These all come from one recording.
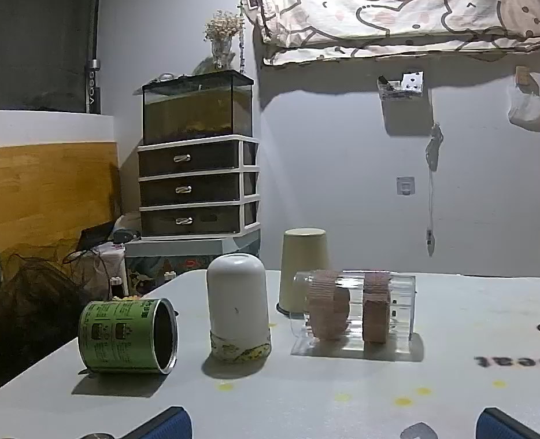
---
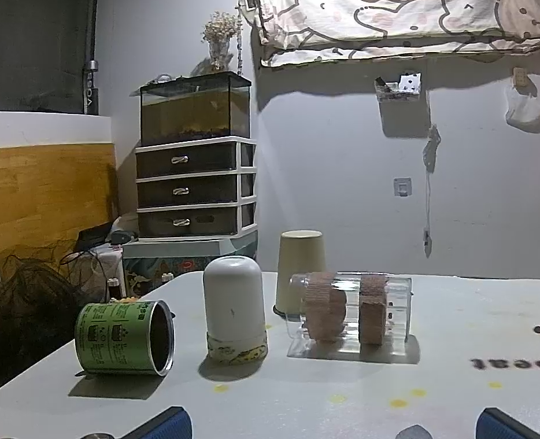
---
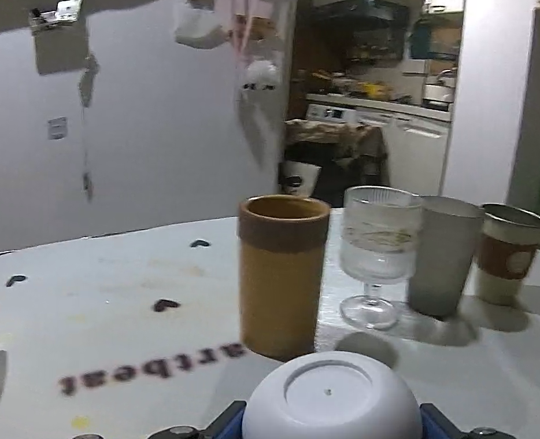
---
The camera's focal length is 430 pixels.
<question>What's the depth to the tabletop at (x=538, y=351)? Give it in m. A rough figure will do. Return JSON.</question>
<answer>{"value_m": 0.3}</answer>
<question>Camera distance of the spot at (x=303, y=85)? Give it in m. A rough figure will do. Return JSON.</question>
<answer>{"value_m": 3.4}</answer>
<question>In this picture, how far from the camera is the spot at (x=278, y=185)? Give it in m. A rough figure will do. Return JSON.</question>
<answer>{"value_m": 1.4}</answer>
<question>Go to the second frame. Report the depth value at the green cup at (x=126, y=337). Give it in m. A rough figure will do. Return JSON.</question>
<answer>{"value_m": 0.4}</answer>
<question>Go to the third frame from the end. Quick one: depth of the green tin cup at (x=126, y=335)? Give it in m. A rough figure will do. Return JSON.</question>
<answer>{"value_m": 0.4}</answer>
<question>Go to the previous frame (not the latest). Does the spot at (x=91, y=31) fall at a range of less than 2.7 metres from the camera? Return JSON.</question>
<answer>{"value": true}</answer>
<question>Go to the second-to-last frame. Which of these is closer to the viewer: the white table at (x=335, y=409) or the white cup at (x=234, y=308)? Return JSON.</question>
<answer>{"value": "white table"}</answer>
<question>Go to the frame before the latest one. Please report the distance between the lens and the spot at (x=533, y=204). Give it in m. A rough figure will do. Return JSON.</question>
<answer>{"value_m": 1.2}</answer>
